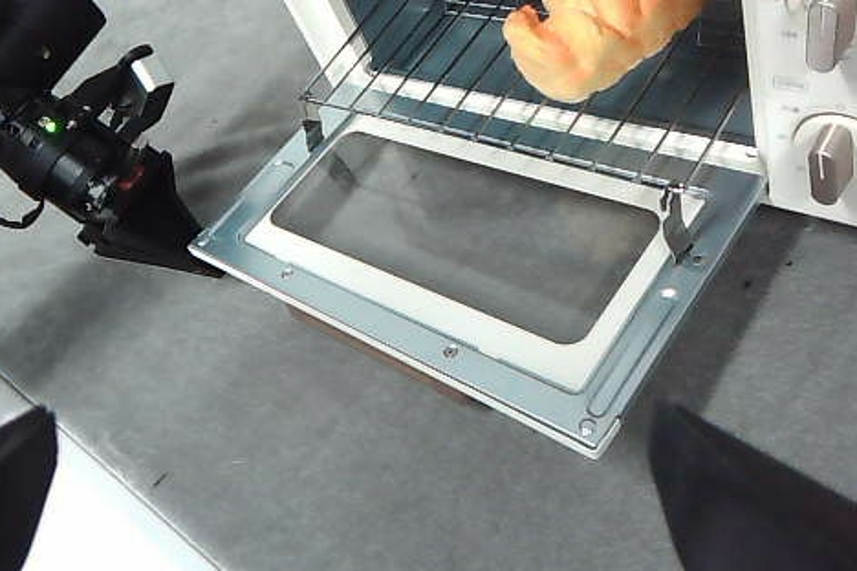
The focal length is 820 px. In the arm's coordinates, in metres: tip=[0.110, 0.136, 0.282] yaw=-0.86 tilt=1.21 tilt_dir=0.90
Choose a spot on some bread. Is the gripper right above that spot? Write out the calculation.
Bread: at (610, 0)
Going straight down, the gripper lands: below the picture
Gap right in the picture ≈ 0.071 m
Gap up in the picture ≈ 0.288 m
Picture right, in the arm's axes = (cos(yaw), sin(yaw)) = (cos(-0.86), sin(-0.86)) = (0.652, -0.758)
Picture up, in the arm's axes = (-sin(yaw), cos(yaw)) = (0.758, 0.652)
Move = gap right × picture right + gap up × picture up = 0.071 × (0.652, -0.758) + 0.288 × (0.758, 0.652) = (0.265, 0.134) m
Target = tip + move = (0.110, 0.136) + (0.265, 0.134) = (0.375, 0.270) m
Distance to move = √(0.265² + 0.134²) = 0.297 m
Lined up (within 0.02 m)? 0.297 ≥ 0.02, so no
